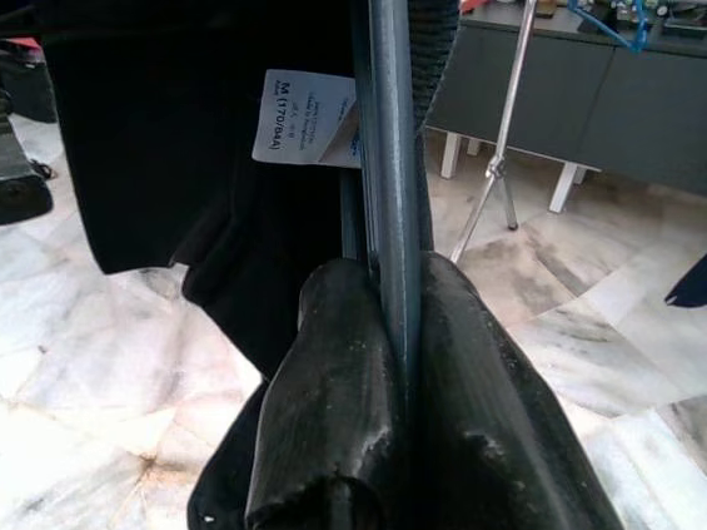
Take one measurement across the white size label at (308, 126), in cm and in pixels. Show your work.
Real size ≈ 2.1 cm
Endpoints: (306, 164), (311, 73)
Apparent size = sqrt((311 - 306)^2 + (164 - 73)^2) = 91 px
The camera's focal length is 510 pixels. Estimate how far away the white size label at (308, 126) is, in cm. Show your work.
Depth = focal length * real size / apparent size = 510 * 2.1 / 91 = 11.8 cm
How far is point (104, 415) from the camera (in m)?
1.06
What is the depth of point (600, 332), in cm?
123.5
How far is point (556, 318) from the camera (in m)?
1.27
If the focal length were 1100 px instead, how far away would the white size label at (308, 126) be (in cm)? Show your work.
Depth = focal length * real size / apparent size = 1100 * 2.1 / 91 = 25.4 cm
